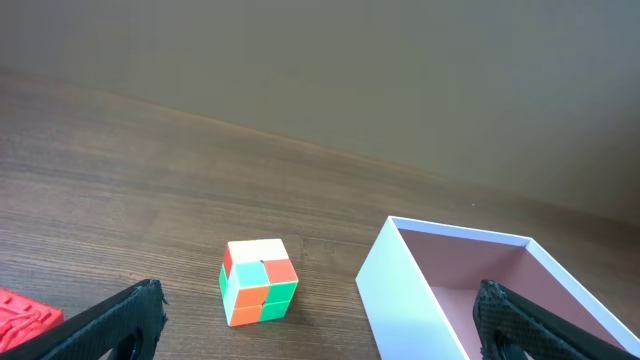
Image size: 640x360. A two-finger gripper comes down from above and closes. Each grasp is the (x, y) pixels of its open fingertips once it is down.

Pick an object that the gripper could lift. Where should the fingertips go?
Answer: [[205, 280], [301, 294]]

